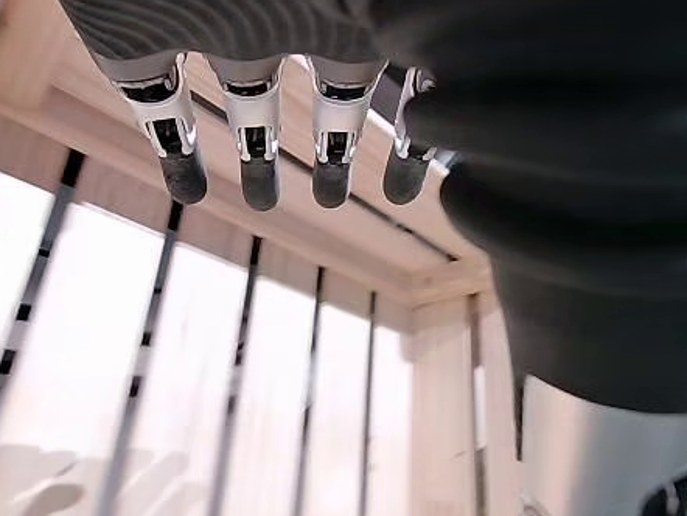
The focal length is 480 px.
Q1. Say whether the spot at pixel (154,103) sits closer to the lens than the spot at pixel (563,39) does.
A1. No.

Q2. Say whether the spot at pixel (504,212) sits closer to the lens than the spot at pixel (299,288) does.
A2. Yes.

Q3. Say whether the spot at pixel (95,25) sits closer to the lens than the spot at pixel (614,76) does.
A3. No.

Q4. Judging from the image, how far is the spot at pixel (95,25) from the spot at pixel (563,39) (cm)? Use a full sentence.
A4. From the spot at pixel (95,25) to the spot at pixel (563,39) it is 7.2 cm.

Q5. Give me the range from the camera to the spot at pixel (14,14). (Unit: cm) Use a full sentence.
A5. The picture puts the spot at pixel (14,14) at a depth of 23.9 cm.

